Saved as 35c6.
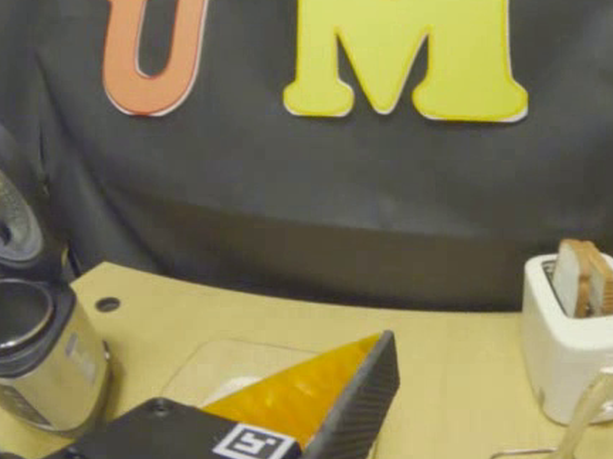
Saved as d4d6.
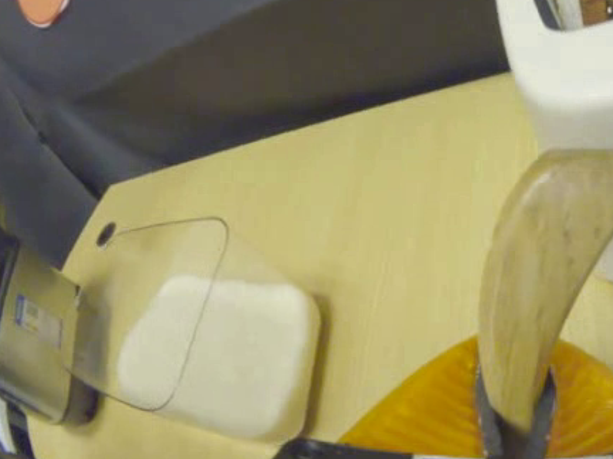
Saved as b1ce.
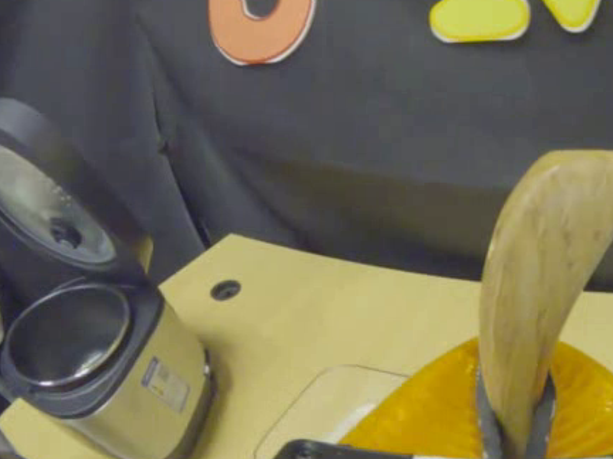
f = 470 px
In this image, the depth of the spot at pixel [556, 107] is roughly 37.2cm.
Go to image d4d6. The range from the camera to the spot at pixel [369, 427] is 9.9cm.
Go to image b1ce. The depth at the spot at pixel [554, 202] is 8.1cm.
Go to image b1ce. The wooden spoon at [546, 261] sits 8.3cm from the camera.
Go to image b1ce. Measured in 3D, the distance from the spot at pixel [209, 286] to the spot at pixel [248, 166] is 25.2cm.
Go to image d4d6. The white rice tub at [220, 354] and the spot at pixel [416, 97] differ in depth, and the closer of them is the white rice tub at [220, 354].
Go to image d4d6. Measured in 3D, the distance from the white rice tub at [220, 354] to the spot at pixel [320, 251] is 17.2cm.
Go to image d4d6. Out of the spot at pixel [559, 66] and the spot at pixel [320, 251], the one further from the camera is the spot at pixel [320, 251].
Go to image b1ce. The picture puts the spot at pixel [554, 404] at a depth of 9.2cm.
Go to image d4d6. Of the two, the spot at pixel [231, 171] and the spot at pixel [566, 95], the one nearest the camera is the spot at pixel [566, 95].
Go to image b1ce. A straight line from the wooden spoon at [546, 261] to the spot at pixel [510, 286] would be 1.0cm long.
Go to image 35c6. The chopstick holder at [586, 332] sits 36.0cm from the camera.
